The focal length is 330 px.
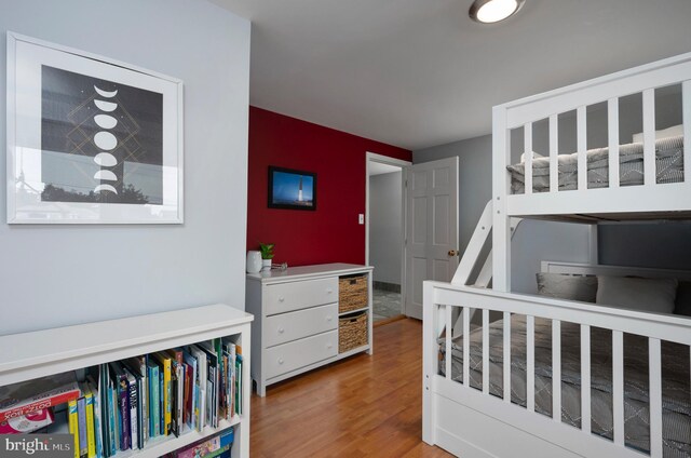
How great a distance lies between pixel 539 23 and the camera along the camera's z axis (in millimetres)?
1751

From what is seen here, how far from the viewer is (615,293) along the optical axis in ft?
7.66

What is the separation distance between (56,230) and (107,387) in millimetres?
622

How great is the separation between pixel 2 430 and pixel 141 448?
40cm

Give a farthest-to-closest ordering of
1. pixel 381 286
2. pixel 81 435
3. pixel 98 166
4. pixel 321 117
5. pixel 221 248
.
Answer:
pixel 381 286 > pixel 321 117 > pixel 221 248 > pixel 98 166 > pixel 81 435

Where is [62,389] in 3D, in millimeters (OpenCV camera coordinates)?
(-957, 541, 1116)

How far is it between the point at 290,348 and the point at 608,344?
6.68 feet

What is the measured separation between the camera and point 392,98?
276 cm

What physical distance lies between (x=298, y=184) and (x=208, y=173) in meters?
1.61

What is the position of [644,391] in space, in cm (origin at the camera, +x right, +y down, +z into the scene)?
(115, 63, 128)

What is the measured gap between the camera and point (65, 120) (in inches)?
49.4

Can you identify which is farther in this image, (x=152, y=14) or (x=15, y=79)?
(x=152, y=14)

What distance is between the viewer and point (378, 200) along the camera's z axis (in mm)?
6629

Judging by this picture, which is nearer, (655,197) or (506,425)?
(655,197)

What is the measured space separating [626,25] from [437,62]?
986 mm

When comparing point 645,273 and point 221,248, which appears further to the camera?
point 645,273

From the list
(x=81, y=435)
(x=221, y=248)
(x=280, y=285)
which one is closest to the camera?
(x=81, y=435)

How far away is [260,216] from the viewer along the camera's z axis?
2977mm

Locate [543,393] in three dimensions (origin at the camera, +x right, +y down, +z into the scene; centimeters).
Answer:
(87, 73, 146)

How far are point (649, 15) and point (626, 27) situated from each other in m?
0.10

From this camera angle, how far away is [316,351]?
2695mm

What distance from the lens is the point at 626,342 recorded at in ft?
6.22

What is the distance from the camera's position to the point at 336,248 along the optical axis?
3.65 m
